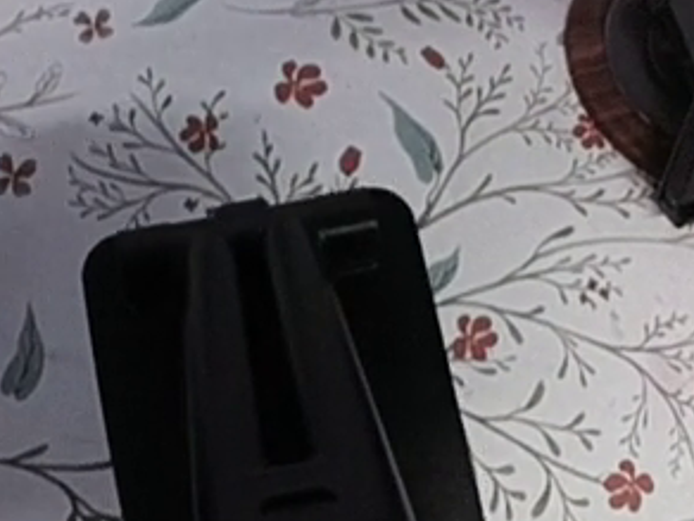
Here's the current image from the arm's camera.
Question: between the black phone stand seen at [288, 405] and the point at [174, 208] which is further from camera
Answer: The point at [174, 208]

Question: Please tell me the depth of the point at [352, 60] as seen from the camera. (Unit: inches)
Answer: 10 inches

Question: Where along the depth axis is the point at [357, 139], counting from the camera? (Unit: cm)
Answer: 25 centimetres

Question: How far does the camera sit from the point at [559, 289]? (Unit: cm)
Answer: 26 centimetres

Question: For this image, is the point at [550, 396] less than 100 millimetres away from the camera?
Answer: No

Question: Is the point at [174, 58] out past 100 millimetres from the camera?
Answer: Yes

